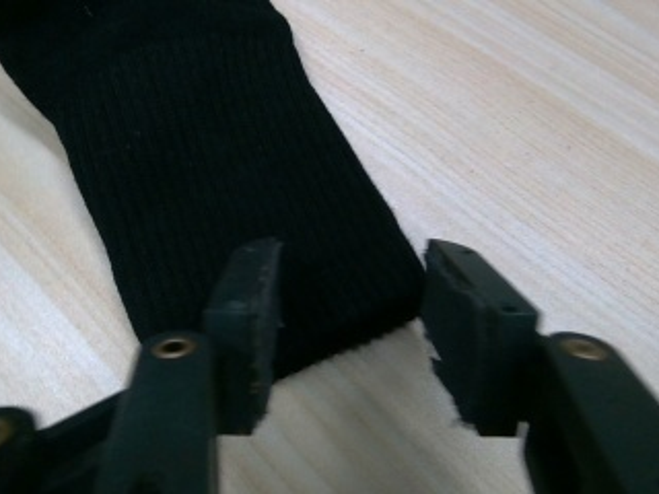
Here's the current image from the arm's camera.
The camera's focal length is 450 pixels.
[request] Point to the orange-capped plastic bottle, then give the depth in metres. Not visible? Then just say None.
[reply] None
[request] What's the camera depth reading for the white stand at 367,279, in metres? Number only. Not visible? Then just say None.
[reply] None
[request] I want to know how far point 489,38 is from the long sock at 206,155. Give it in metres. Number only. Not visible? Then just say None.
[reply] 0.105
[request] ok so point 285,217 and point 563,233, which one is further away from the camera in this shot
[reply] point 563,233
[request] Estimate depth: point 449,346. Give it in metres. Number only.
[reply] 0.084
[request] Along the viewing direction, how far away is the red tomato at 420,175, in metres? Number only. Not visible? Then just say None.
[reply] None
